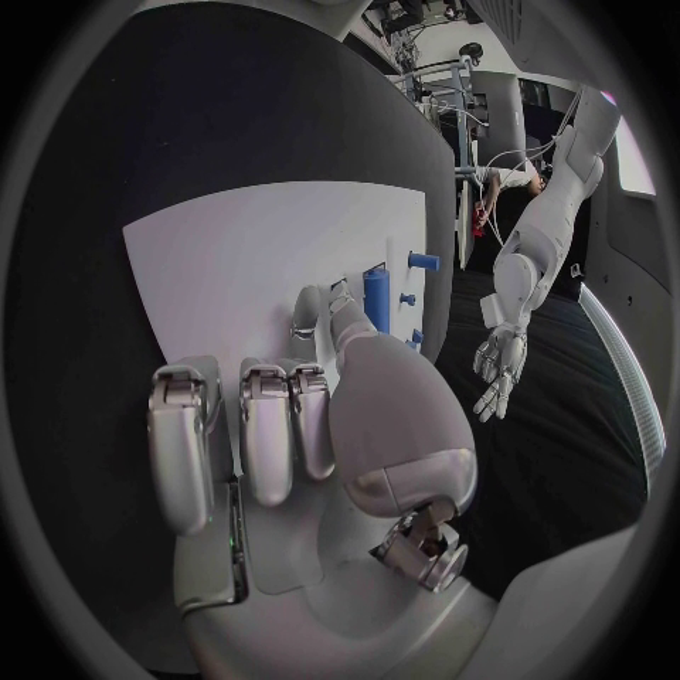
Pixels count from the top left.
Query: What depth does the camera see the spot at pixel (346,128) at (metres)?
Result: 0.135 metres
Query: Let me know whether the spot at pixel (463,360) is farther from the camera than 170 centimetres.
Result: no
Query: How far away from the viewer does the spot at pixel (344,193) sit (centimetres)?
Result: 14.8 centimetres
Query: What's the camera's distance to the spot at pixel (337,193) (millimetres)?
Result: 143 millimetres
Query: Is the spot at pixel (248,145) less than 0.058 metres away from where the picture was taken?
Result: no
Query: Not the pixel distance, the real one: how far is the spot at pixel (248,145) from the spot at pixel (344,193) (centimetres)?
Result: 8.8 centimetres
